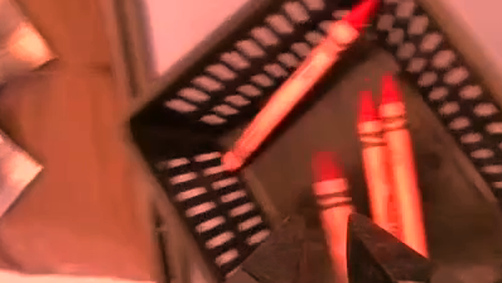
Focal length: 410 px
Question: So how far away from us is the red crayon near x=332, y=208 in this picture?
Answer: 0.168 m

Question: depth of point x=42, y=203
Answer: 0.239 m

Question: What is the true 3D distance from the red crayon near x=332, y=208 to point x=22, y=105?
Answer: 0.186 m

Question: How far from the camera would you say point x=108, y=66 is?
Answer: 0.223 m

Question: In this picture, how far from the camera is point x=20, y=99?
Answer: 0.245 m

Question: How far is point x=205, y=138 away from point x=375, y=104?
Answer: 0.073 m

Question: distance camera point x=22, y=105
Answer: 0.244 m

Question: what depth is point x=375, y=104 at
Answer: 0.168 m

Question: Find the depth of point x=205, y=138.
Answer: 0.179 m

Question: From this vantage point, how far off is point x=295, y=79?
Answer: 0.154 m

